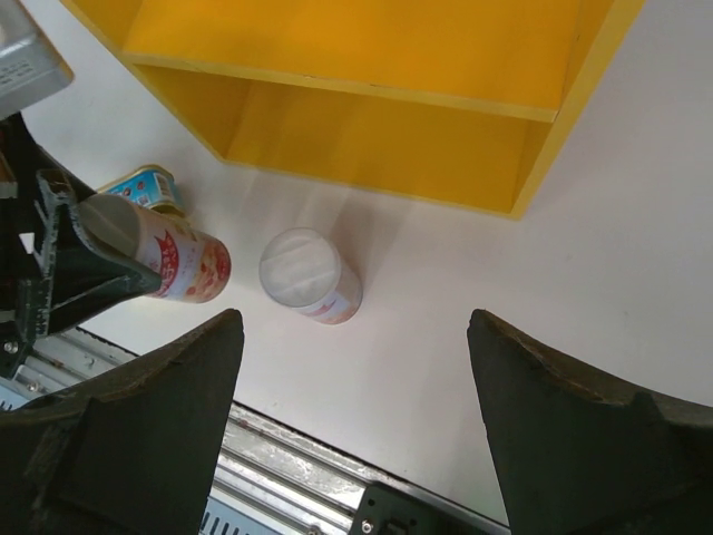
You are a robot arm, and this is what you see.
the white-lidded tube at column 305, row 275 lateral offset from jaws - left by 3.9 cm
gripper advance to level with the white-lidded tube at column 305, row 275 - 12.6 cm
